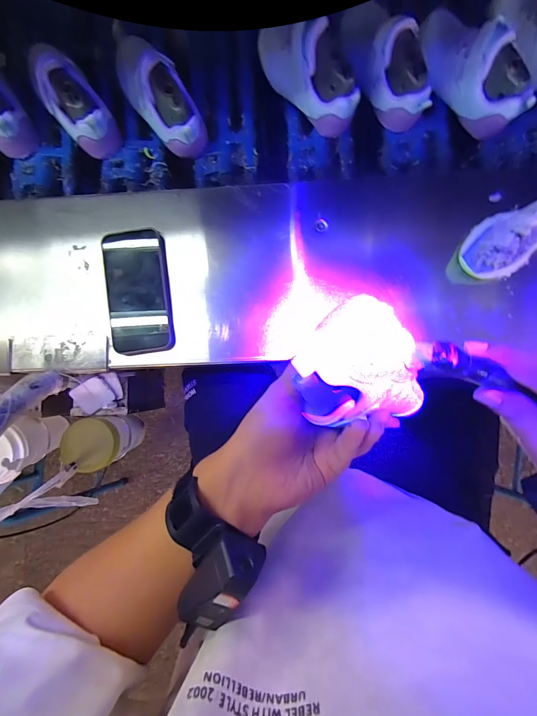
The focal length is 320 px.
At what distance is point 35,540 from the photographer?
4.179 ft

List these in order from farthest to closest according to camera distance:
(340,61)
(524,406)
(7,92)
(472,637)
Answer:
(7,92), (340,61), (524,406), (472,637)

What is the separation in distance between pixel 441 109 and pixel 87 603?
715 mm

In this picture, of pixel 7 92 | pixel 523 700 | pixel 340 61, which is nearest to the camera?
pixel 523 700

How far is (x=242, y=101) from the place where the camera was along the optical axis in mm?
485

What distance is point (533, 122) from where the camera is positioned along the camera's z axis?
18.30 inches

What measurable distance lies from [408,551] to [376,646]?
3.64 inches

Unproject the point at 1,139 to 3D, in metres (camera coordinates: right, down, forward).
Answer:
(-0.387, -0.317, 0.462)

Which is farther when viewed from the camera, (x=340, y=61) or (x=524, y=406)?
(x=340, y=61)

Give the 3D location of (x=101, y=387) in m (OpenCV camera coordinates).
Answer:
(-0.247, 0.044, 0.470)

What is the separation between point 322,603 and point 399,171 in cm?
53.3

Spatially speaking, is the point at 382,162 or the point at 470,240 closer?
the point at 470,240

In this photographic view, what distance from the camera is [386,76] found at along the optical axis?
42.4cm

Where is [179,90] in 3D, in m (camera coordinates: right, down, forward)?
(-0.118, -0.357, 0.423)

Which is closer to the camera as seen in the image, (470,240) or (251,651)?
(251,651)

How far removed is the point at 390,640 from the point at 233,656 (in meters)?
0.096

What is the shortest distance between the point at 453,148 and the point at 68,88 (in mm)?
546

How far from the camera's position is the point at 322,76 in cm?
41.7

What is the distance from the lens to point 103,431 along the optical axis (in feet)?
1.489

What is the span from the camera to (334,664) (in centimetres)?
18.9

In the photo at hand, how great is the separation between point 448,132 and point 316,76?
0.703ft

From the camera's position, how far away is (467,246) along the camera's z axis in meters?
0.409

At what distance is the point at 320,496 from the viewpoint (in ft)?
1.161
